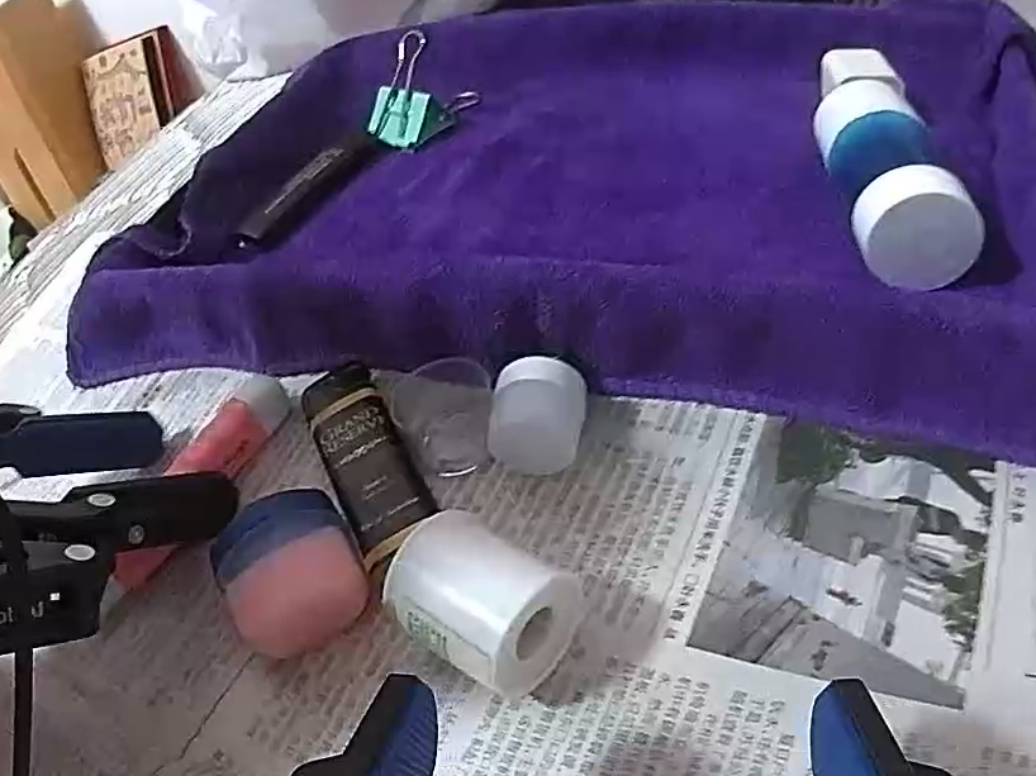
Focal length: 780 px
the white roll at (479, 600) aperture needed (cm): 2.6
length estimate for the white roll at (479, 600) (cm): 4.0
